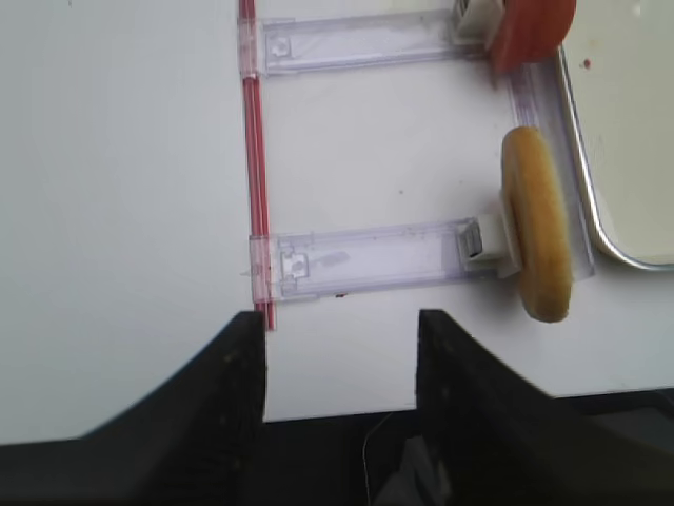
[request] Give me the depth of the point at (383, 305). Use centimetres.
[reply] ~29.4 centimetres
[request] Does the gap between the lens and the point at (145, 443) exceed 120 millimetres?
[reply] nope
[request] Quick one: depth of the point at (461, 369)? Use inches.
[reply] ~3.5 inches
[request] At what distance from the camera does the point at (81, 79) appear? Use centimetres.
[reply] ~32.5 centimetres
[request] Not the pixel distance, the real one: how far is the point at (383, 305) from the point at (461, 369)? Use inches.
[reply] ~8.1 inches
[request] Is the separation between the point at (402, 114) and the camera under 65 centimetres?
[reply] yep
